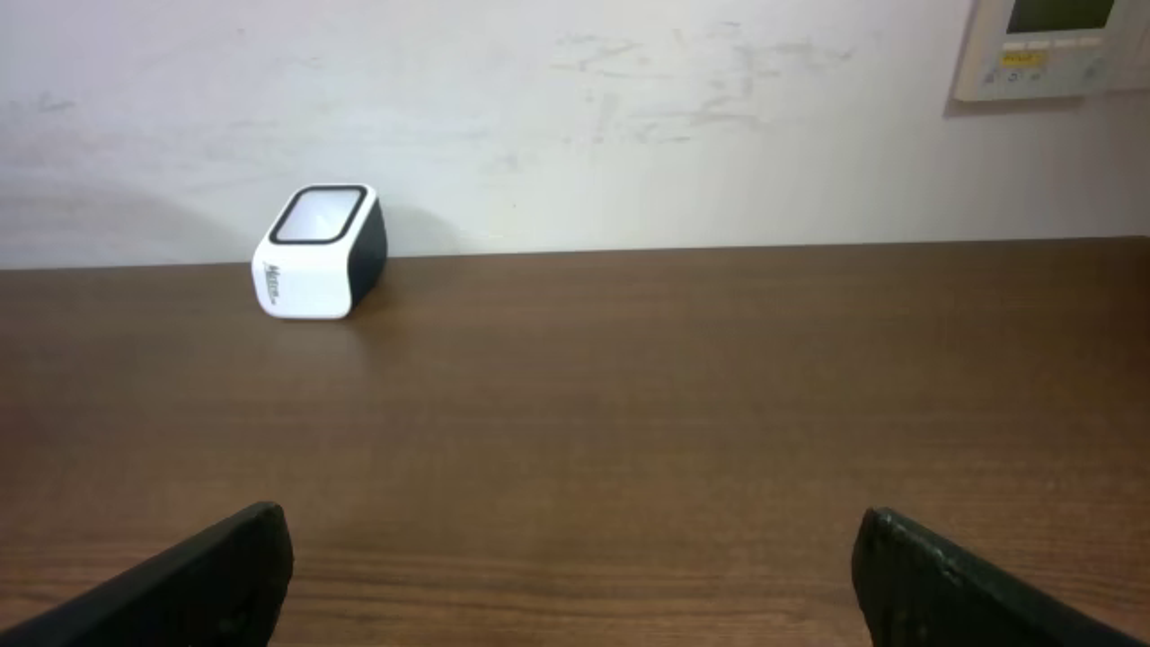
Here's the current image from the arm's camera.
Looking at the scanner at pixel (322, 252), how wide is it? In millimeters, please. approximately 121 millimeters
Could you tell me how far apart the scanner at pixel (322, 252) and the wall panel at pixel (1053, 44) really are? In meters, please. approximately 0.684 meters
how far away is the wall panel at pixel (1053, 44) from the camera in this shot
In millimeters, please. approximately 528 millimeters
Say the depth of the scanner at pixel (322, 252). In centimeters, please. approximately 50.3 centimeters
